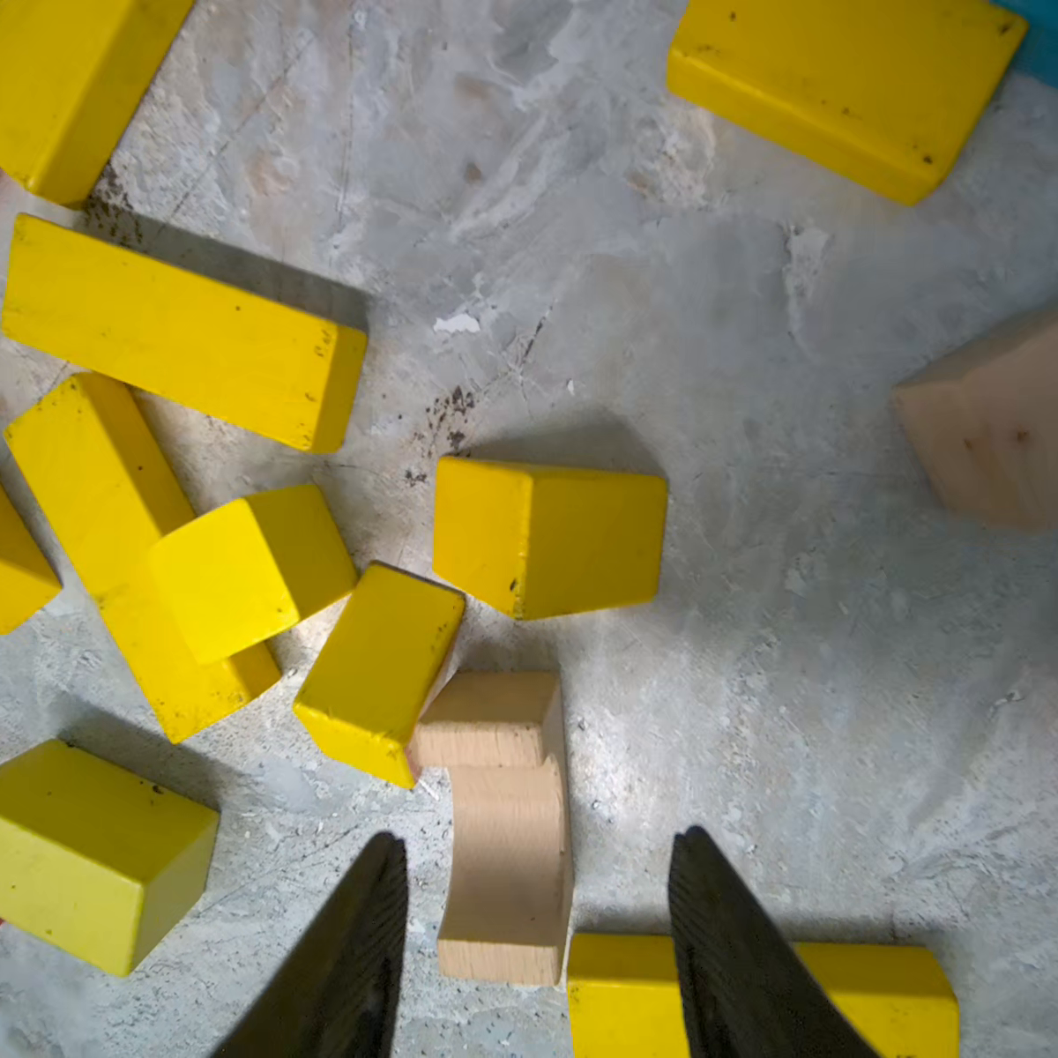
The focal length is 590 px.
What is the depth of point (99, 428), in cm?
15.0
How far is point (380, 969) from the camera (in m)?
0.081
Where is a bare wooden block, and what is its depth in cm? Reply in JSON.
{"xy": [1047, 416], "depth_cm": 10.5}
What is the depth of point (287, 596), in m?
0.133
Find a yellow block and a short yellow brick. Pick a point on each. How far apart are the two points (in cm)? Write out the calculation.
Yellow block: at (242, 358), depth ~ 14.2 cm
Short yellow brick: at (365, 692), depth ~ 14.2 cm
Offset across the image ~ 8.0 cm
Depth offset = 14.2 - 14.2 = 0.0 cm
Distance = sqrt(offset across the image**2 + depth offset**2) = sqrt(8.0**2 + 0.0**2) = 8.0 cm
